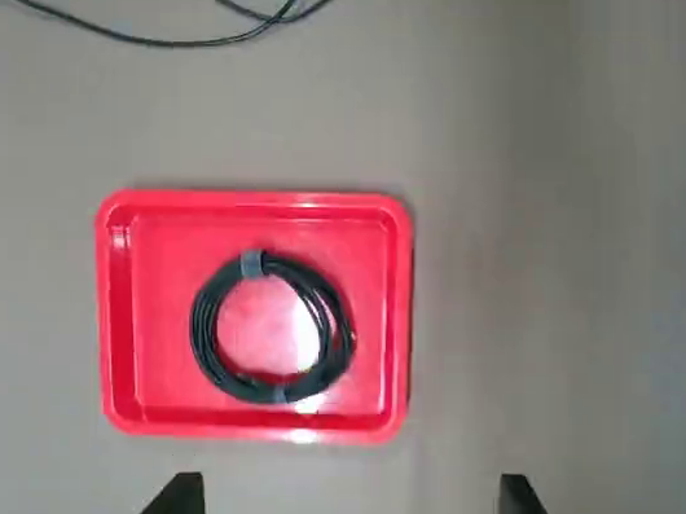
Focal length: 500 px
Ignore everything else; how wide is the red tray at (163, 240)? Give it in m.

0.337

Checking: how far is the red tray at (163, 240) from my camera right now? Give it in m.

0.558

